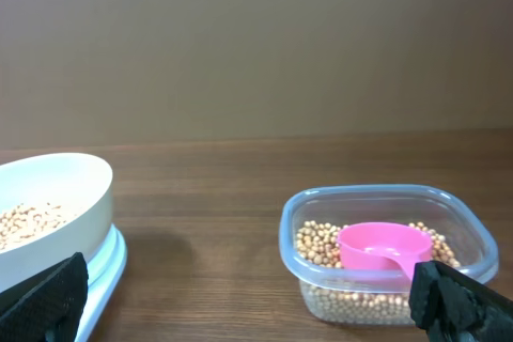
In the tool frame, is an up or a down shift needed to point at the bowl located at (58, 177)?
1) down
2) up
1
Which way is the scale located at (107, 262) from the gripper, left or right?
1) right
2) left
2
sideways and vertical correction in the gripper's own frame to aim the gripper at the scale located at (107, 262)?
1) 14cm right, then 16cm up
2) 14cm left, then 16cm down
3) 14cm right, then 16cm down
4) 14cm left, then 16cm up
2
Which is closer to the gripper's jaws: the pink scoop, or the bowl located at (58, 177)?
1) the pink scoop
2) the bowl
1
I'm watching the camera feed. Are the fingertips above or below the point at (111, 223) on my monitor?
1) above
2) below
2
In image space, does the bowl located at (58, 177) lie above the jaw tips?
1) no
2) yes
2
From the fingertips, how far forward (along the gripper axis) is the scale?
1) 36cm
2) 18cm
2
